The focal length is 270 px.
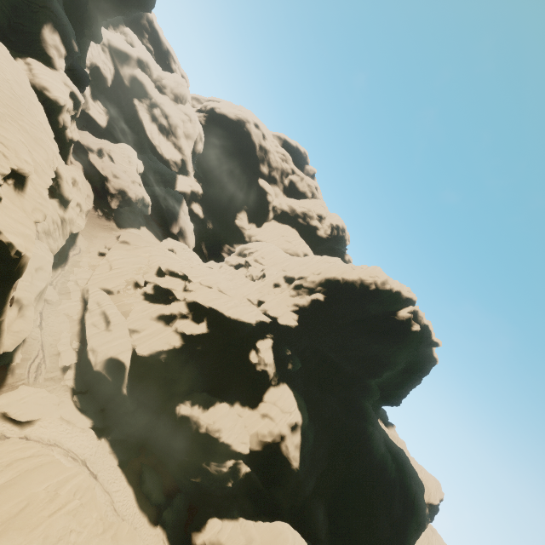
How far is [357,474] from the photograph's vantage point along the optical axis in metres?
43.8

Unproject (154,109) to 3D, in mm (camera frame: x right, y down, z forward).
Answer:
(-31812, -43985, 73500)

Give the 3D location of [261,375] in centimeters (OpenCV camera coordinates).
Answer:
(-145, 1394, 3703)

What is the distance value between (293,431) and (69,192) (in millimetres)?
41431

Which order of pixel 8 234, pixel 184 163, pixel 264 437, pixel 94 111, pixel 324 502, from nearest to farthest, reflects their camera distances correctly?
1. pixel 8 234
2. pixel 264 437
3. pixel 324 502
4. pixel 94 111
5. pixel 184 163

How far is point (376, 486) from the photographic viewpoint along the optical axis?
42.4m

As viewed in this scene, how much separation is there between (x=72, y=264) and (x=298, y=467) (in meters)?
40.5

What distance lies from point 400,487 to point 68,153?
72922 mm

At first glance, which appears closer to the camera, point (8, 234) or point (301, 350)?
point (8, 234)

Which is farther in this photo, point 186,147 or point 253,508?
point 186,147

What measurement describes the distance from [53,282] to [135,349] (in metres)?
13.3

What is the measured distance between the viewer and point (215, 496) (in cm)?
3078

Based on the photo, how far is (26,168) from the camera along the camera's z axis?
21156 millimetres

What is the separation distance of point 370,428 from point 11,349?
4896 centimetres

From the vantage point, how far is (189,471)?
2973 centimetres

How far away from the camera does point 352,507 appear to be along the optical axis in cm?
3991

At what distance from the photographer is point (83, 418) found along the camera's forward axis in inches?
1113

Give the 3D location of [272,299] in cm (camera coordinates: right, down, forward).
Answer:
(7, 437, 4434)

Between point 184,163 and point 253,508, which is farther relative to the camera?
point 184,163

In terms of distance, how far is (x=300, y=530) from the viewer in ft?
117

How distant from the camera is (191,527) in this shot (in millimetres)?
28234

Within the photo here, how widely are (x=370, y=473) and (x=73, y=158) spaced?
73464 millimetres

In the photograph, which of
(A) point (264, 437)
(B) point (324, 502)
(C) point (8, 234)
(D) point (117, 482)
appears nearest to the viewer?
(C) point (8, 234)
